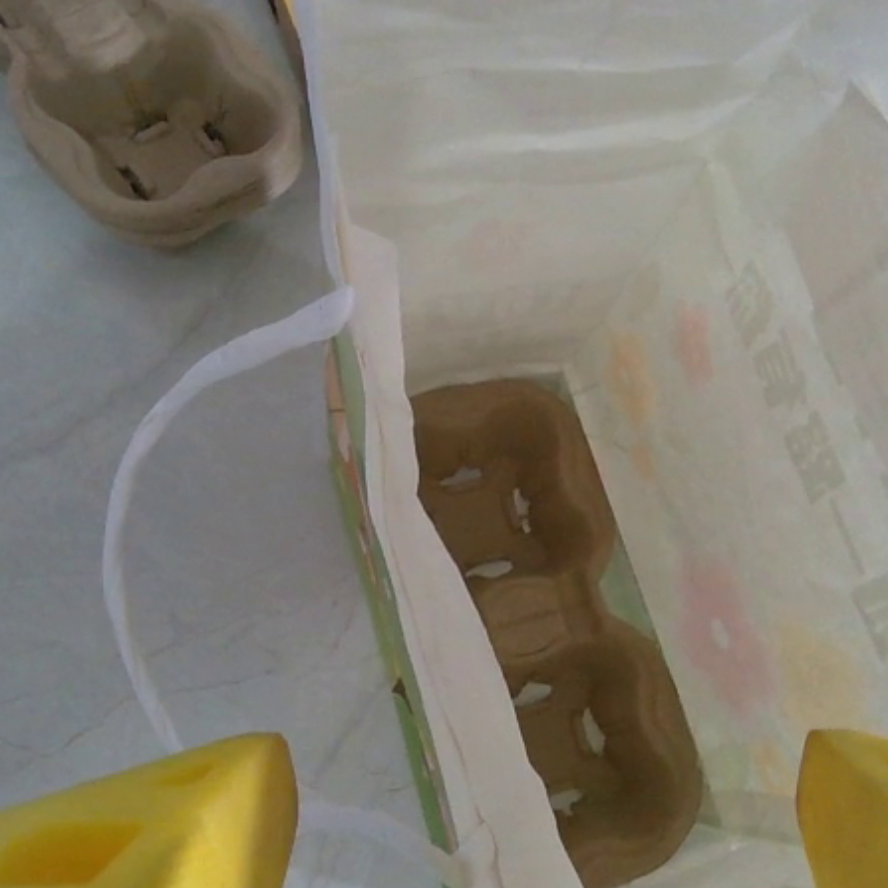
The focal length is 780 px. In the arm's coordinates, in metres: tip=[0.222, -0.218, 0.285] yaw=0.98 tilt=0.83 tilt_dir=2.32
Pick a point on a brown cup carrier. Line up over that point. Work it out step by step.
Brown cup carrier: at (533, 638)
Where the gripper would land: (395, 767)
Error right in the picture ≈ 0.053 m
Error up in the picture ≈ 0.051 m
Picture right, in the arm's axes = (cos(yaw), sin(yaw)) = (cos(0.98), sin(0.98)) = (0.557, 0.830)
Picture up, in the arm's axes = (-sin(yaw), cos(yaw)) = (-0.830, 0.557)
Move = error right × picture right + error up × picture up = 0.053 × (0.557, 0.830) + 0.051 × (-0.830, 0.557) = (-0.013, 0.072) m
New position = tip + move = (0.222, -0.218) + (-0.013, 0.072) = (0.209, -0.146) m
Length of the move = √((-0.013)² + 0.072²) = 0.073 m
Lined up already (within 0.02 m)? 0.073 ≥ 0.02, so no
